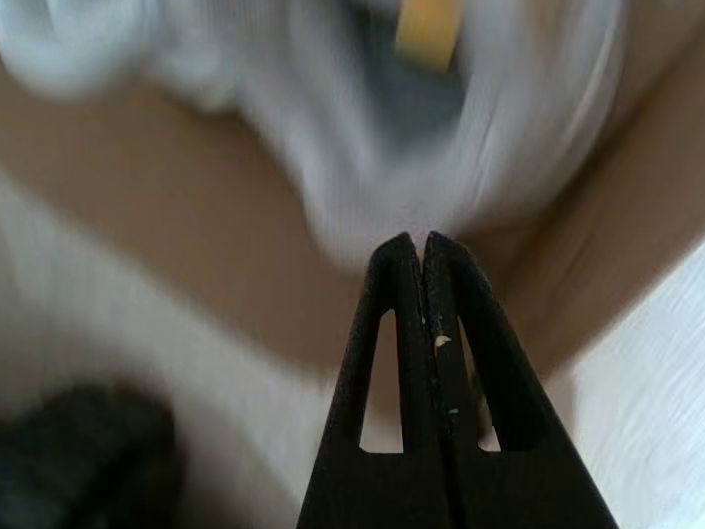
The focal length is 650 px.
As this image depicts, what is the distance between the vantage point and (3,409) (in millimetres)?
473

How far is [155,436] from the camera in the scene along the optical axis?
39.1 centimetres

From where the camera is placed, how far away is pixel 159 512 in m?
0.416

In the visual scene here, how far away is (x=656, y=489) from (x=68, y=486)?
0.290 meters

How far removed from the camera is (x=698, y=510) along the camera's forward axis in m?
0.291

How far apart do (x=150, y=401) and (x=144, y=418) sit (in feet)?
0.044

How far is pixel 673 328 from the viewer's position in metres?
0.249

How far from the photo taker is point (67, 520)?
12.73 inches

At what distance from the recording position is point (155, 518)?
410 mm

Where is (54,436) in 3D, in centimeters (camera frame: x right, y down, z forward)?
(-16.1, 9.3, 34.7)

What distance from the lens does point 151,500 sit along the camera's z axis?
399mm

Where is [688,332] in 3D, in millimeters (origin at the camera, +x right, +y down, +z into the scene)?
(131, 27, 248)

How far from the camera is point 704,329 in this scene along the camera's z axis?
245mm

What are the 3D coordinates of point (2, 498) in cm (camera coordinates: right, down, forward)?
(-17.4, 11.6, 31.9)
